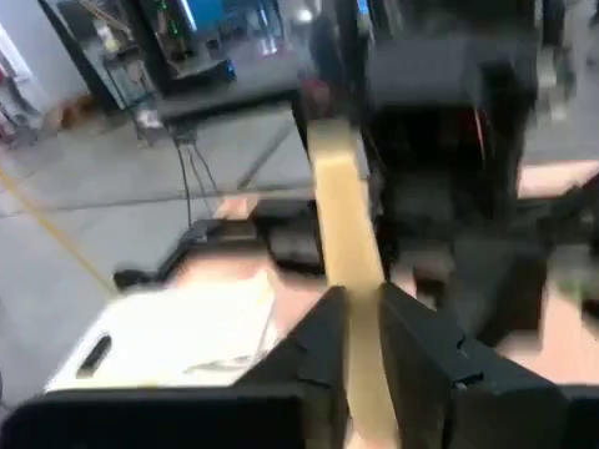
<question>From where the camera stands, is the surface at (x=438, y=395) or the surface at (x=96, y=178) closer?</question>
<answer>surface at (x=438, y=395)</answer>
<question>Of the surface at (x=77, y=265) and the surface at (x=21, y=182), which lies nearer to the camera?</question>
<answer>surface at (x=77, y=265)</answer>
<question>how far is it the surface at (x=172, y=339) to the surface at (x=165, y=237)
Report lengths in m. No need to be exact.</question>
<answer>2.1</answer>
<question>Give the 3D distance separating the surface at (x=438, y=395) and the surface at (x=21, y=182). Report lengths in m. No need to be exact.</question>
<answer>5.1</answer>
<question>Work out which of the surface at (x=398, y=292) and the surface at (x=165, y=237) is closer to the camera.</question>
<answer>surface at (x=398, y=292)</answer>
<question>I'm wondering how far the surface at (x=77, y=265) is from the surface at (x=398, y=292). Report lengths in m. No need to be exact.</question>
<answer>2.8</answer>
<question>Is the surface at (x=172, y=339) more distant from the camera than 0.9 metres? Write 1 for yes and 0 for no.</question>
<answer>0</answer>
